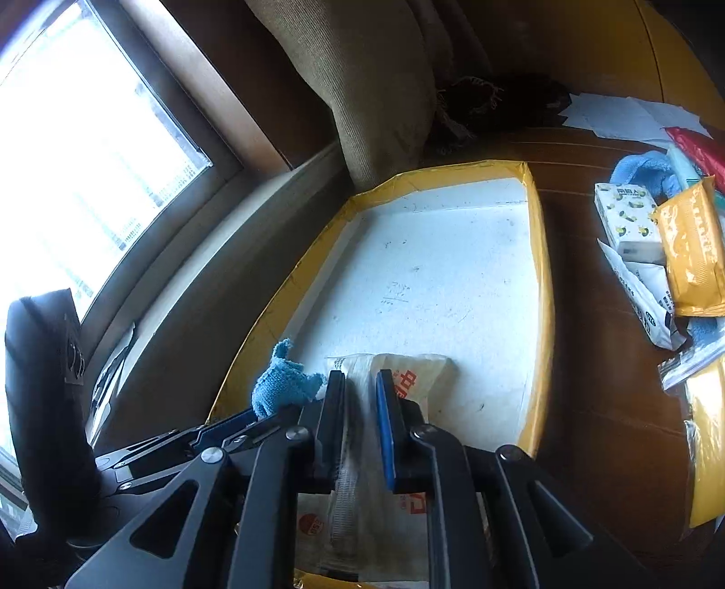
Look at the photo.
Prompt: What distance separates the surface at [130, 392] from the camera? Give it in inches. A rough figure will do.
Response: 7 inches

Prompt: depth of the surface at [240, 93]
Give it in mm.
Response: 214 millimetres

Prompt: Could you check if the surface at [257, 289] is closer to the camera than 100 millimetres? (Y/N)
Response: N

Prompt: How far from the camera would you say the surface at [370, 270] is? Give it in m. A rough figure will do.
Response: 0.25 metres

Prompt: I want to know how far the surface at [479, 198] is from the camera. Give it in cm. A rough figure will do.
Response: 22 centimetres

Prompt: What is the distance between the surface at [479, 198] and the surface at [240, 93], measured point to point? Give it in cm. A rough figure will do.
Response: 27 centimetres

